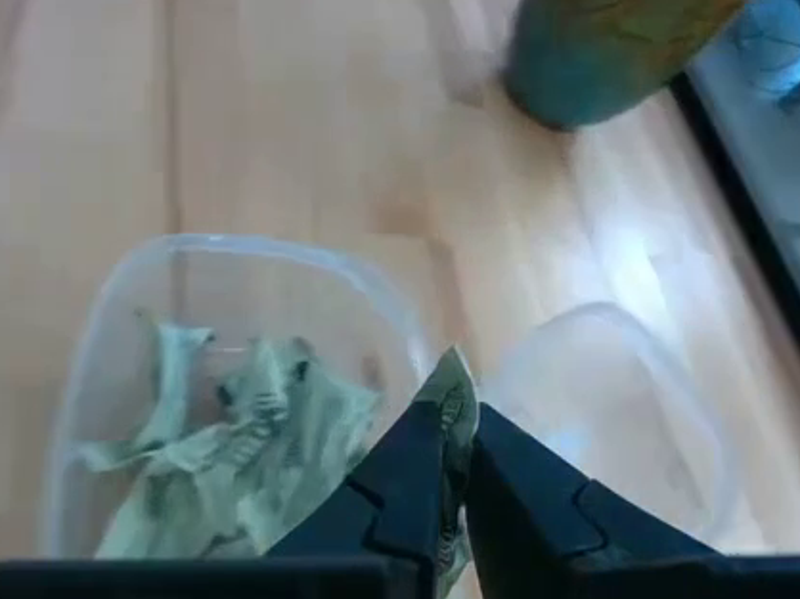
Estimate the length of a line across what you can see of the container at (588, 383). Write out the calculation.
Actual size: about 12.3 cm
Edge pixels: (528, 336), (738, 490)
Size in the image = sqrt((738 - 528)^2 + (490 - 336)^2) = 260 px
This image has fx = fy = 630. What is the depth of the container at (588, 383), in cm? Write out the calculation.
Distance = focal length * actual size / size in the image = 630 * 12.3 / 260 = 29.8 cm
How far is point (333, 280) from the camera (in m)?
0.246
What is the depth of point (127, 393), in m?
0.192
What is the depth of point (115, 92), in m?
0.244
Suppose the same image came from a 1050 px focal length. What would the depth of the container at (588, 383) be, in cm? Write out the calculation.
Distance = focal length * actual size / size in the image = 1050 * 12.3 / 260 = 49.7 cm
